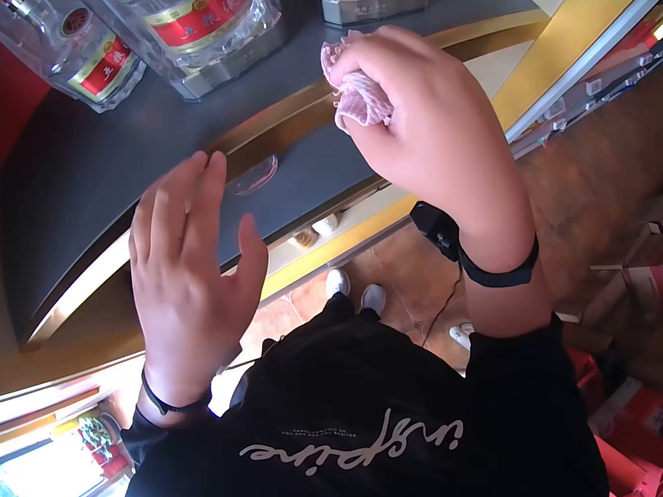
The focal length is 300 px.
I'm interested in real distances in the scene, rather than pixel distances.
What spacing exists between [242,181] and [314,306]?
103.7 centimetres

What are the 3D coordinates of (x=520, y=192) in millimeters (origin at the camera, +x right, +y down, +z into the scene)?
(120, -35, 162)

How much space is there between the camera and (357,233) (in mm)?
998

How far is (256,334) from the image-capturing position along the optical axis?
5.066 ft

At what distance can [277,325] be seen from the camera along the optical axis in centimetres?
155.6

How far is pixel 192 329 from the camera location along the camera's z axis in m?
0.180

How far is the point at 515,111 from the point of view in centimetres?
35.9

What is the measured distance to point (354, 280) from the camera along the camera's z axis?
1.512 meters

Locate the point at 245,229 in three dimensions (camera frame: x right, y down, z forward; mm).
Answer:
(-63, -14, 213)

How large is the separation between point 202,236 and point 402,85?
0.145m

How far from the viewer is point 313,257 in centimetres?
98.6

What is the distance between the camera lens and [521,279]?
205 mm

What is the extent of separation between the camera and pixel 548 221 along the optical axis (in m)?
1.421

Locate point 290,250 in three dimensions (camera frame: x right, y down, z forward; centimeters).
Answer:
(-13.3, 0.5, 96.8)
